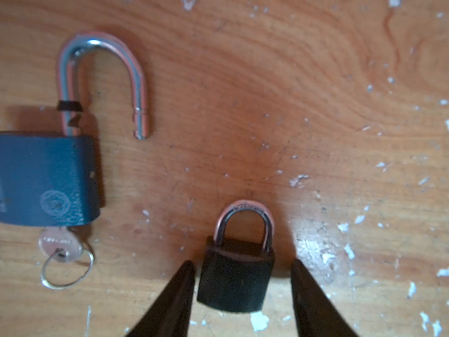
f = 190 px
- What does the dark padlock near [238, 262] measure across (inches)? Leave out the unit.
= 1.2
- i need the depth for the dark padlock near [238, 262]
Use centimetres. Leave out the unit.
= 7.9
